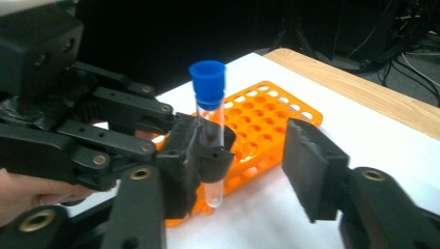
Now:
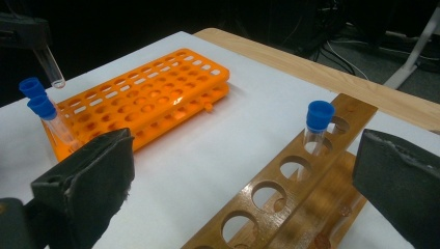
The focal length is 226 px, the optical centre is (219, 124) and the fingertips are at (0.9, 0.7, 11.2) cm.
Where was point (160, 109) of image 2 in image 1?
[251, 159]
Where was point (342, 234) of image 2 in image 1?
out of view
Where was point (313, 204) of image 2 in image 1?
out of view
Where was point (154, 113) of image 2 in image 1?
[245, 163]
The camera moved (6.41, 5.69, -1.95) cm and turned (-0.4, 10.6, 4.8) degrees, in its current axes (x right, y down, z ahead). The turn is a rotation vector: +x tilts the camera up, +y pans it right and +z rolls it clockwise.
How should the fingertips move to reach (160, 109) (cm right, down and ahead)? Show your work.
In image 1: (251, 159)
Lens distortion: small
With the camera's turn undone = (251, 159) rotated by (0.4, -10.6, -4.8) degrees = (212, 156)
Shift in x = 212 - 160 = 52 px
Pixels from centre = 212 - 219 = -7 px
Depth = (focal length × move right - pixels from centre × move ahead) / shift = (226 × 6.41 - (-7) × (-1.95)) / 52 = (1448.66 - 13.65) / 52 = 1435.01 / 52 = 27.6 cm
Right of the camera = (x - centre x) × depth / focal length = (160 - 219) × 27.6 / 226 = -7.2 cm
Down from the camera = (y - centre y) × depth / focal length = (109 - 124) × 27.6 / 226 = -1.8 cm
Offset = (right, down, depth) - fingertips = (-7.2, -1.8, 27.6) - (0.9, 0.7, 11.2) = (-8.1, -2.5, 16.4) cm
If I closed now, would that point be between the fingertips? no
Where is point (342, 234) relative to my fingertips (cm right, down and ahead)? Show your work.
In image 1: out of view, so can't triangulate
Depth by eye ≈ 19.4 cm
Right of the camera ≈ 10.7 cm
Down from the camera ≈ 9.6 cm
Offset = (right, down, depth) - fingertips = (10.7, 9.6, 19.4) - (0.9, 0.7, 11.2) = (9.8, 8.9, 8.2) cm
If I closed now, would that point be between the fingertips? no
